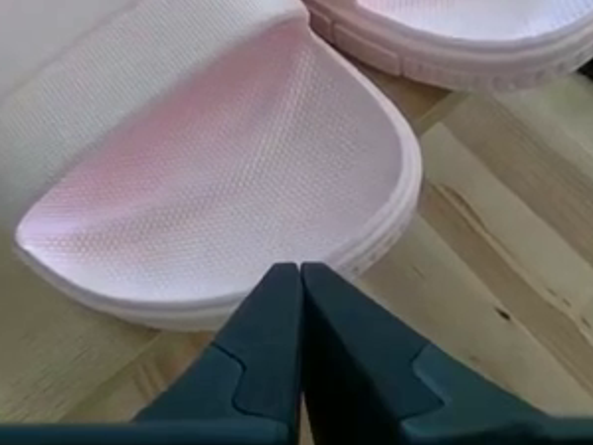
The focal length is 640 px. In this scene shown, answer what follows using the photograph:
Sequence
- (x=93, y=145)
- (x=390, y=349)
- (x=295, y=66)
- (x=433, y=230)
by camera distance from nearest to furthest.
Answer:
1. (x=390, y=349)
2. (x=93, y=145)
3. (x=295, y=66)
4. (x=433, y=230)

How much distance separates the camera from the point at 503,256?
32.4cm

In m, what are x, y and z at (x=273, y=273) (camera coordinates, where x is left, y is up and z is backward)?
(0.004, -0.008, -0.099)

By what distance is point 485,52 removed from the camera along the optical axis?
0.161 metres

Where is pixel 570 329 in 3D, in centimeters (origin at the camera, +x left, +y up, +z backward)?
(-12.5, -4.8, -30.9)

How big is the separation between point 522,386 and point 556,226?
8.1 cm

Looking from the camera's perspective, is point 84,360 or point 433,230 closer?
point 84,360

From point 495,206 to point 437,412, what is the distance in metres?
0.286

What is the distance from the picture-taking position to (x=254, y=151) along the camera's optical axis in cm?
15.7

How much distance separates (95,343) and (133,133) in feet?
0.202

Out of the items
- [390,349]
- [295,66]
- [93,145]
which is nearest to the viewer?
[390,349]

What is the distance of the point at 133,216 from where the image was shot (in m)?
0.153

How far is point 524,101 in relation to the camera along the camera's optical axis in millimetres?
357

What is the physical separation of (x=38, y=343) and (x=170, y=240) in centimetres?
5.7

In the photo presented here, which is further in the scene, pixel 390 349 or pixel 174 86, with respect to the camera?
pixel 174 86

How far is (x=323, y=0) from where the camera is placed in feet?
0.572

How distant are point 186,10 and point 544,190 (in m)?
0.247

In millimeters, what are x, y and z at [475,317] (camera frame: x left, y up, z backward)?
(-83, -44, -313)

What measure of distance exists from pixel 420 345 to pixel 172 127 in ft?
0.325

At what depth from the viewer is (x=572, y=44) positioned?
0.526 feet

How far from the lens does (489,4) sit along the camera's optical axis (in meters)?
0.169

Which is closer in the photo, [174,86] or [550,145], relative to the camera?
[174,86]

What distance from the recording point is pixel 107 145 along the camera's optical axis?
15.1 centimetres
